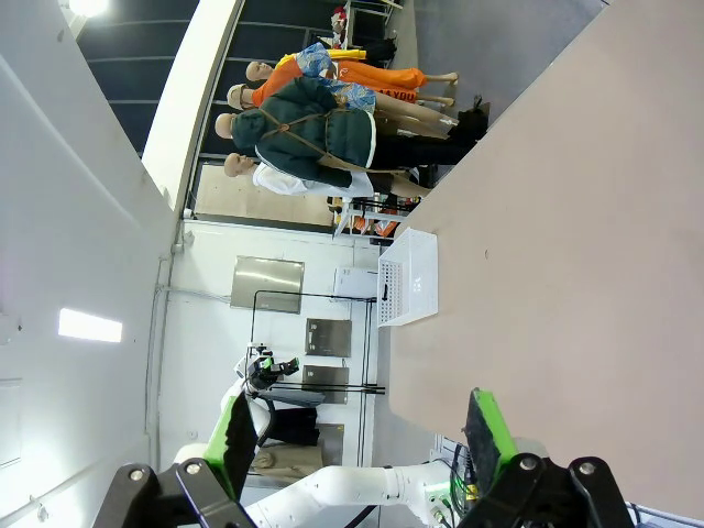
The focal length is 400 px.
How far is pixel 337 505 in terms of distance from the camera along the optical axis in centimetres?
87.8

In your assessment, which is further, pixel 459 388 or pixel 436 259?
pixel 436 259

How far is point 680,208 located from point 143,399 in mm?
3843

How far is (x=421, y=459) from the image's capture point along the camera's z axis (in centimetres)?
283.6

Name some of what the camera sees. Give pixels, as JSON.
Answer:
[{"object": "basket", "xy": [407, 275]}]

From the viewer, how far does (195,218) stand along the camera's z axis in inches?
162.99

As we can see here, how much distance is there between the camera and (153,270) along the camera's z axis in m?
3.400

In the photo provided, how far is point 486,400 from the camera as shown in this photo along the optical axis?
0.121 m

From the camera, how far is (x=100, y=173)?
7.001 ft

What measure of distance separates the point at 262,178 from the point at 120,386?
6.361 feet

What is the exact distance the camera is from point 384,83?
2.695 metres

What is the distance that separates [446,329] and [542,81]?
539mm

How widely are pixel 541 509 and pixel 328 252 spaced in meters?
4.357

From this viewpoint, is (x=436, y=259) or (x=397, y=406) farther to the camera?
(x=397, y=406)

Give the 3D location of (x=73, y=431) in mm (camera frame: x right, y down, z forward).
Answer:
(-1682, 912, 1860)

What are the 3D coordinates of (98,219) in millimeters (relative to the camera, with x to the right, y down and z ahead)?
(-1654, -390, 2211)

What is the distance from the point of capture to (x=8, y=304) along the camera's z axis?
4.276 ft

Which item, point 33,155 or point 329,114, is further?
point 329,114
